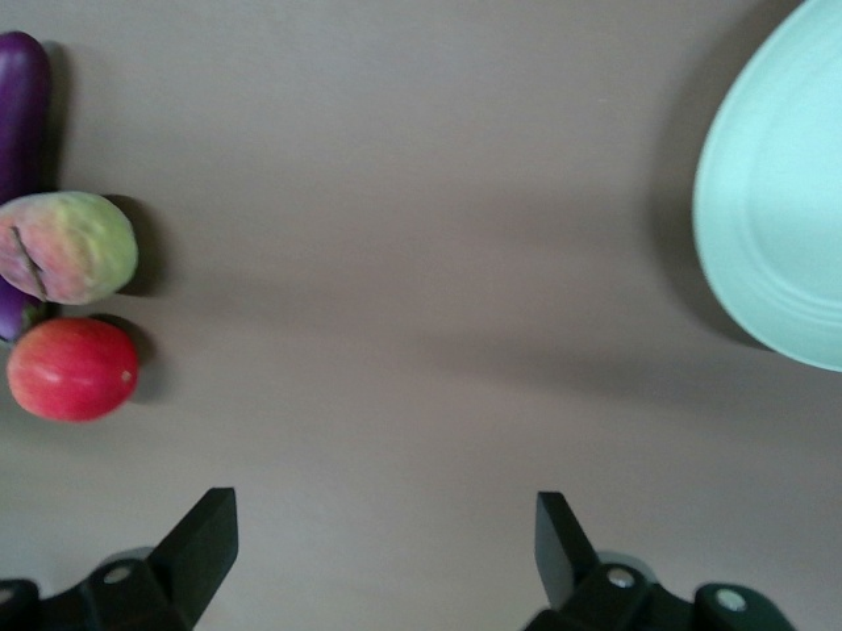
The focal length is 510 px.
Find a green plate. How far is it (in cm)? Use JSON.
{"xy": [776, 224], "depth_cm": 29.0}
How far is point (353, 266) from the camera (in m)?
0.349
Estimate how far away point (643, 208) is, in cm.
30.4
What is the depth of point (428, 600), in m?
0.463
